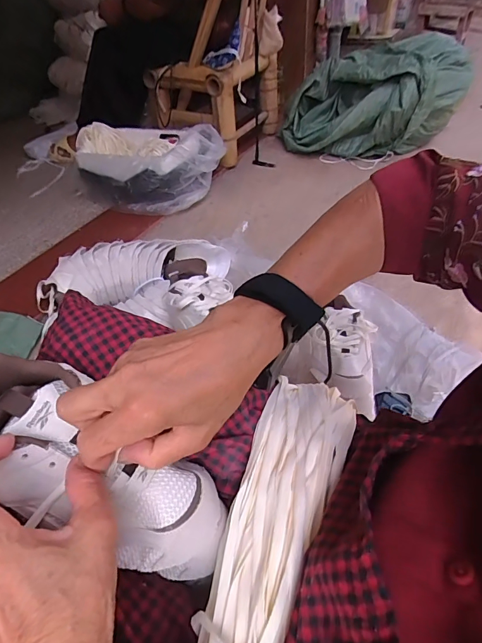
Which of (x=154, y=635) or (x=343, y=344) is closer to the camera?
(x=154, y=635)

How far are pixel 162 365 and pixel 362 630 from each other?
17.5cm

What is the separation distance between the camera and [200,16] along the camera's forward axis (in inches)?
46.11

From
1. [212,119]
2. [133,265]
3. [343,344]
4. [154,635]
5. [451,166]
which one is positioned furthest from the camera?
[212,119]

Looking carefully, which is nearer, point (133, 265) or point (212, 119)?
point (133, 265)

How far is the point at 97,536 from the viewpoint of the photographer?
223mm

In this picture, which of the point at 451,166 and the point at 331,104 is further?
the point at 331,104

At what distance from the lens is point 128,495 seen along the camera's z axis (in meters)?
0.285

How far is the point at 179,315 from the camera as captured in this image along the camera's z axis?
749mm

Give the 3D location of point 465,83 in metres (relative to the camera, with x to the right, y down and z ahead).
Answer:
(0.865, -0.914, 1.530)

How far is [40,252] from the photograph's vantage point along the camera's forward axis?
1.143 meters

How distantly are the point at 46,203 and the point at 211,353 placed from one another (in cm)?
131.2

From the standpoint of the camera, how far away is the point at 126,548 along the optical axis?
287 millimetres

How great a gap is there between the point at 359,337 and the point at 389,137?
3.769 feet

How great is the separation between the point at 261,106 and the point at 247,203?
49.5 centimetres

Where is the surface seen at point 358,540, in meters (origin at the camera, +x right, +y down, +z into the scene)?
(0.064, 0.118, 0.211)

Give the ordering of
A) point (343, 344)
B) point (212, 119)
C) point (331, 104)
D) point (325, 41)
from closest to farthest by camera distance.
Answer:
point (343, 344) → point (212, 119) → point (331, 104) → point (325, 41)

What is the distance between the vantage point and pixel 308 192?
4.829ft

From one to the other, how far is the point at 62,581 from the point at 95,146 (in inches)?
52.18

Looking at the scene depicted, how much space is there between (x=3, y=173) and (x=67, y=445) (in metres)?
2.314

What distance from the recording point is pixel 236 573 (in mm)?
276

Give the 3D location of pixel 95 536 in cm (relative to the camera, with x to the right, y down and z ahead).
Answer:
(-8.4, 12.3, 22.3)

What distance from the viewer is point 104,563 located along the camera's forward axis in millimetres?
216
